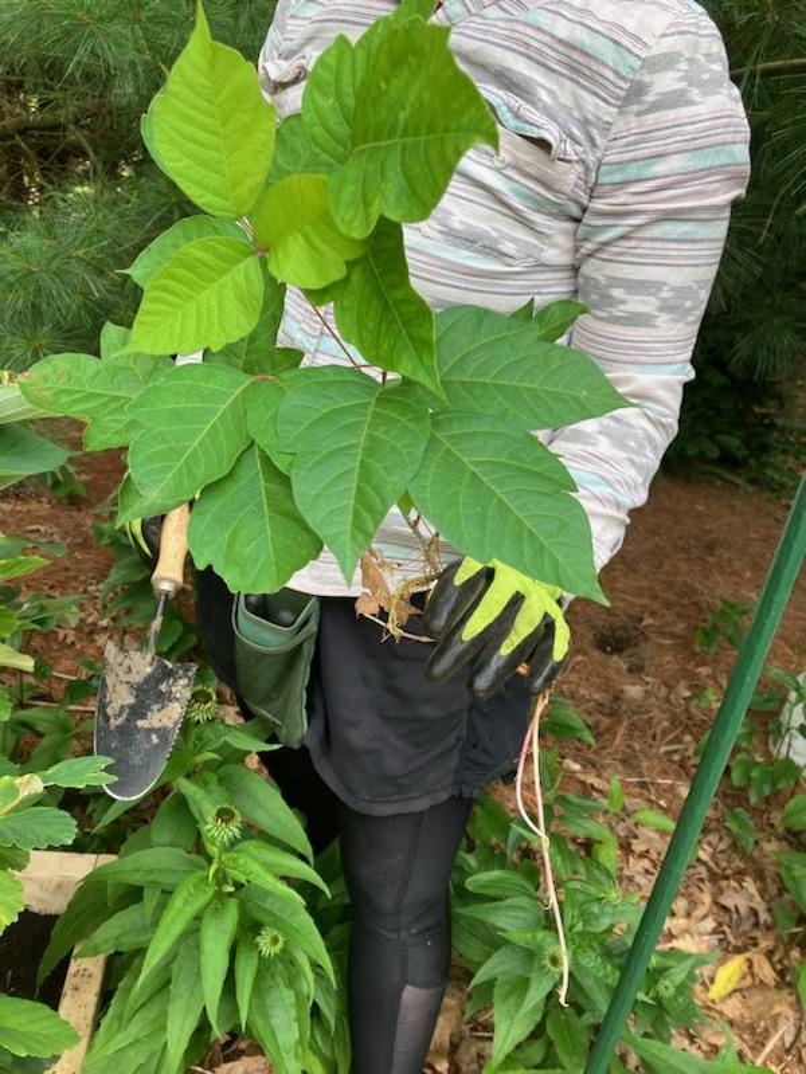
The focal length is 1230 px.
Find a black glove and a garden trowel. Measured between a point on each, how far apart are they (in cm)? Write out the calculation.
Black glove: pixel (495, 627), depth: about 96.9 cm
Garden trowel: pixel (144, 684), depth: about 131.6 cm
Offset across the image: about 35.9 cm
Depth offset = 131.6 - 96.9 = 34.7 cm
Straight-line distance = sqrt(offset across the image^2 + depth offset^2) = sqrt(35.9^2 + 34.7^2) = 49.9 cm
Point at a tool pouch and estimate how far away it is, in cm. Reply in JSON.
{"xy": [277, 662], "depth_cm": 129.3}
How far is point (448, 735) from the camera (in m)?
1.356
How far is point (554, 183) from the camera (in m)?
1.127
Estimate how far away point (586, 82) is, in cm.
109.7
